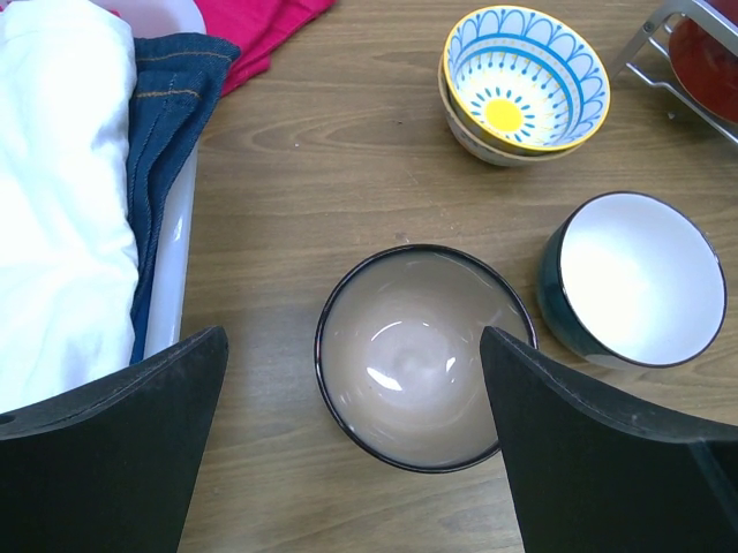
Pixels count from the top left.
> If one arm comes in from the left edge of the photo and another from the right, which arm is farther from the patterned bowl located at (528,85), right or left?
[A] right
[B] left
B
> Moving the patterned bowl located at (528,85) away from the photo's centre by pulling: which side is the puller on, left or right?
[A] left
[B] right
B
